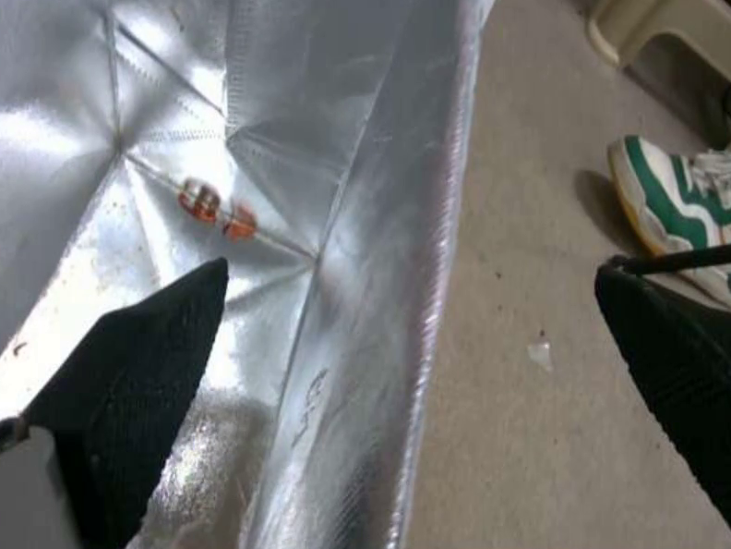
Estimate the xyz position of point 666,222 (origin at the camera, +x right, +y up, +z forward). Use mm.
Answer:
(398, 52, 579)

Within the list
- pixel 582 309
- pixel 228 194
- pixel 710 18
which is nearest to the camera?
pixel 228 194

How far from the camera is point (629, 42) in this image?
0.74 meters

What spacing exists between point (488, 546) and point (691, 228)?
46.9 cm

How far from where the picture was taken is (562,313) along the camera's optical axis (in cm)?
46.4

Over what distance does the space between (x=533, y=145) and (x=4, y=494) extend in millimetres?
583

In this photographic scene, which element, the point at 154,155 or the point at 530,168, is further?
the point at 530,168

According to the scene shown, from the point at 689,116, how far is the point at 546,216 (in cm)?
43.3

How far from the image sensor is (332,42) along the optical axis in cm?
26.3

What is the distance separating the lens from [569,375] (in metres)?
0.43

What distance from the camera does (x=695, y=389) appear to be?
8.6 centimetres

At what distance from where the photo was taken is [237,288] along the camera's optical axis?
368mm

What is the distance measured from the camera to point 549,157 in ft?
1.85

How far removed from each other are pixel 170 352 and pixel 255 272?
0.963ft

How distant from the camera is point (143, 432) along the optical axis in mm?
82

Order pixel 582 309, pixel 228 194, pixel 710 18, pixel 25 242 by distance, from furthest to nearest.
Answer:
1. pixel 710 18
2. pixel 582 309
3. pixel 228 194
4. pixel 25 242

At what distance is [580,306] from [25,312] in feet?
1.62

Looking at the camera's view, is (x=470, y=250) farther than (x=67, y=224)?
Yes

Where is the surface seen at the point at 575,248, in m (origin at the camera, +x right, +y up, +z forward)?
(0.242, 0.023, 0.510)

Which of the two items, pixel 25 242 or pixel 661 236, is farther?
pixel 661 236

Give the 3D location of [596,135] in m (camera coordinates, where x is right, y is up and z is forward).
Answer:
(0.326, 0.147, 0.617)

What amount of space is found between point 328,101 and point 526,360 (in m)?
0.27

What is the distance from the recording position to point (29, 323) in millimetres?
308
